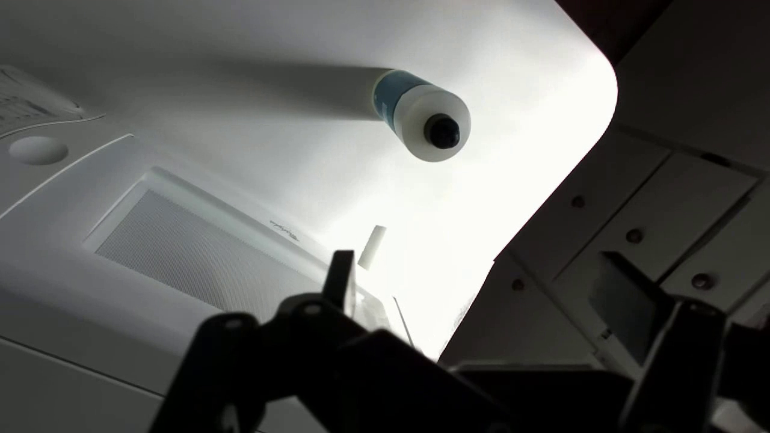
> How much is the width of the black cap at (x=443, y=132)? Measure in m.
~0.032 m
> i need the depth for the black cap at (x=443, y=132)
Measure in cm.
~35.6 cm
